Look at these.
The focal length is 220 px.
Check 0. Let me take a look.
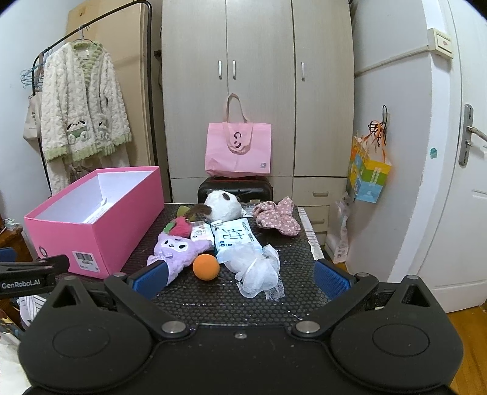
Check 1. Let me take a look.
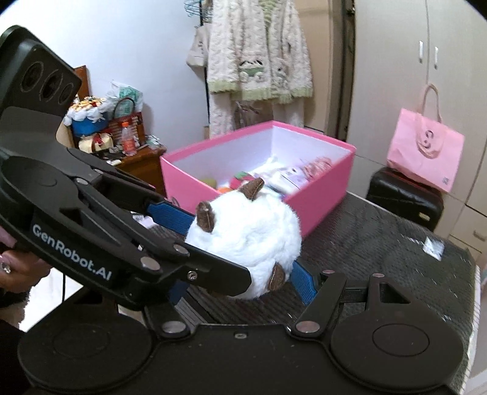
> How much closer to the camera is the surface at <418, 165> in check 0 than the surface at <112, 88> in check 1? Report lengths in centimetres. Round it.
44 cm
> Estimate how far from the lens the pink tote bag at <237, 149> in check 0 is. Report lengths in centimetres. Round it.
around 105 cm
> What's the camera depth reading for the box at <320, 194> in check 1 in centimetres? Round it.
around 31 cm
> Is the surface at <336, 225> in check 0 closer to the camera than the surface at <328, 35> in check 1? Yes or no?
no
